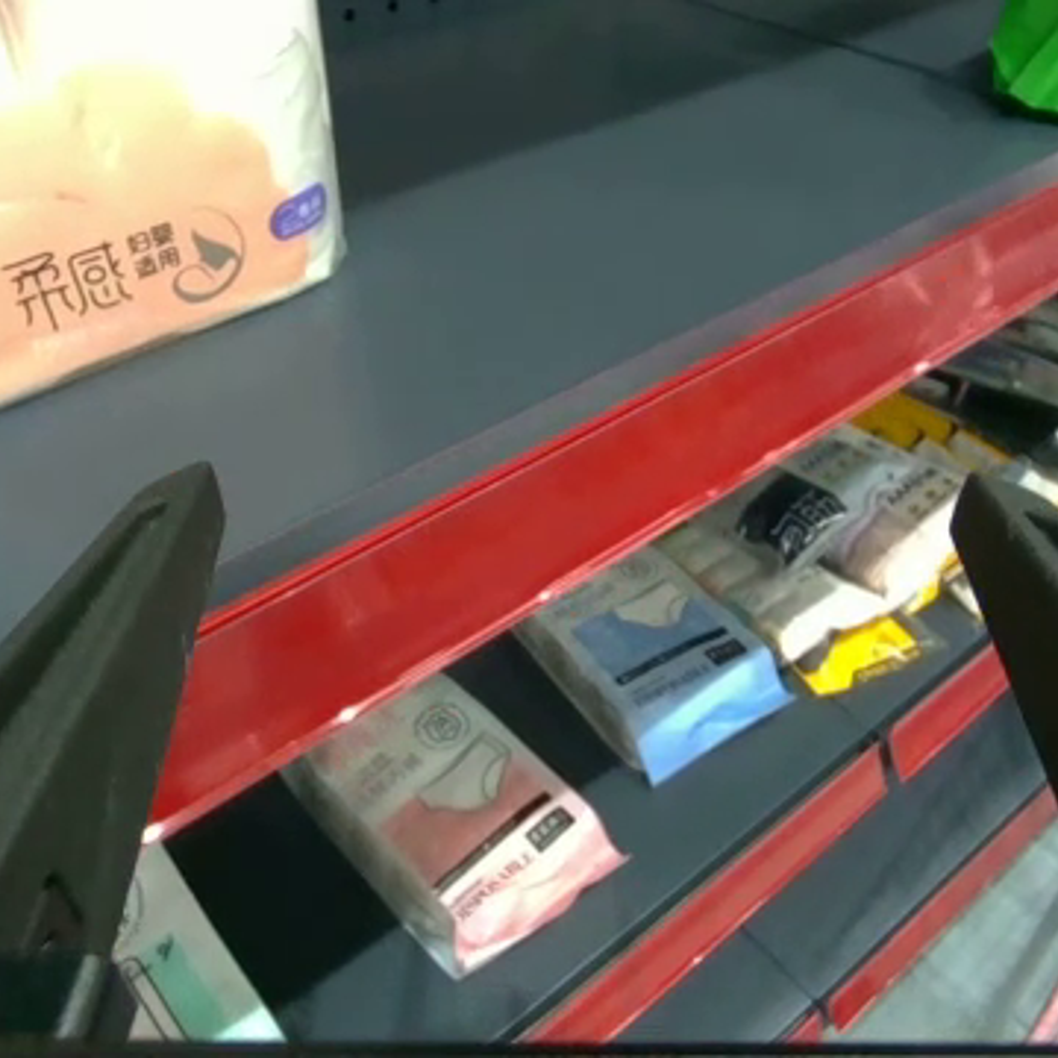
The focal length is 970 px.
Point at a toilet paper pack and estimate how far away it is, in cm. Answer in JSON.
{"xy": [468, 833], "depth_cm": 58.3}
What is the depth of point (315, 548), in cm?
22.8
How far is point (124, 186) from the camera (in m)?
0.254
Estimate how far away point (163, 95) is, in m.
0.247
